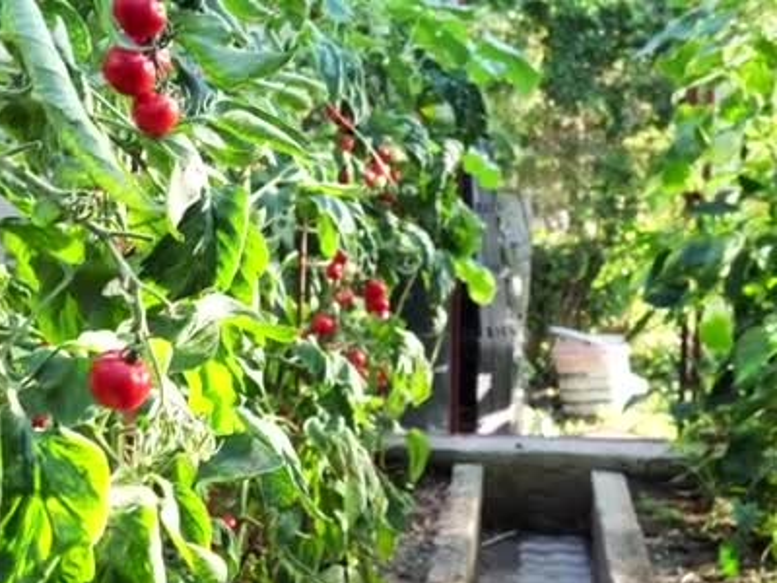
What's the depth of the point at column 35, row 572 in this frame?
6.1 feet.
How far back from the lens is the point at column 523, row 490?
Approximately 16.1 feet.
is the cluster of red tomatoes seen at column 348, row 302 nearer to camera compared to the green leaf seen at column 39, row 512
no
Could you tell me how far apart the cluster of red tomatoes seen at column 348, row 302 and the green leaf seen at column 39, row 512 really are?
Around 5.8 feet.
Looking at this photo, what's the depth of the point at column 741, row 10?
Estimated at 11.4 feet.
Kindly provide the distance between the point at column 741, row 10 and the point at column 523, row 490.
Just about 5.3 feet.
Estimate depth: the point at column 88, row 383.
6.3 feet, roughly.
